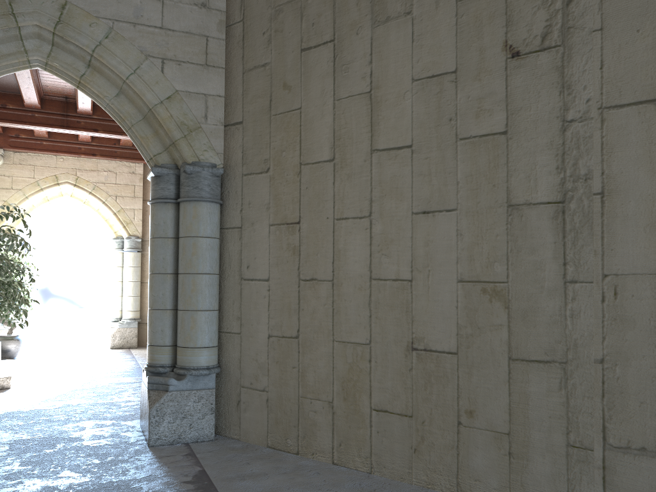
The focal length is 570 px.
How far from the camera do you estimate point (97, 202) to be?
8789 millimetres

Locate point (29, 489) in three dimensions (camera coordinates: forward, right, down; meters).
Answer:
(2.70, -1.42, 1.03)

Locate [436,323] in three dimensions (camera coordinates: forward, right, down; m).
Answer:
(2.76, 0.53, 0.25)

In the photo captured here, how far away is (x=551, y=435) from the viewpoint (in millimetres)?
2415

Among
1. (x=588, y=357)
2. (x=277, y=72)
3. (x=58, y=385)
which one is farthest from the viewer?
(x=58, y=385)

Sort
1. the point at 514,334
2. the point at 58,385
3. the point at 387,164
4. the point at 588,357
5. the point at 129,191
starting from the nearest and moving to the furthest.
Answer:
the point at 588,357 → the point at 514,334 → the point at 387,164 → the point at 58,385 → the point at 129,191

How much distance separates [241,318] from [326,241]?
0.83 meters

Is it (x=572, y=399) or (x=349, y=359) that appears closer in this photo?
(x=572, y=399)

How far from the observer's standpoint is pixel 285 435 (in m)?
3.36

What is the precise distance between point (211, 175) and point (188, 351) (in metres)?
1.12

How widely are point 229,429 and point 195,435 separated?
0.76 feet

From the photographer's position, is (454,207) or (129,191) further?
(129,191)

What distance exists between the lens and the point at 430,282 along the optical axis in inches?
110

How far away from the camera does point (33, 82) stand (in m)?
6.12

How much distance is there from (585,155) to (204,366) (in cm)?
245

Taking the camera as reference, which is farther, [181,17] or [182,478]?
[181,17]

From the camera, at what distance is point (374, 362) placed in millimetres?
2983

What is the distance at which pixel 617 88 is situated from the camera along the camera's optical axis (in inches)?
90.3

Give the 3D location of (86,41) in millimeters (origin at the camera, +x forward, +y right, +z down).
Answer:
(3364, -1430, -1370)

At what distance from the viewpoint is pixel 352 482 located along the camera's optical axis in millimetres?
2852

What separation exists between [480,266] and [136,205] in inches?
294

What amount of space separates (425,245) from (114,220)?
7.25 metres

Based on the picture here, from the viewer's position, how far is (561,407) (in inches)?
94.2
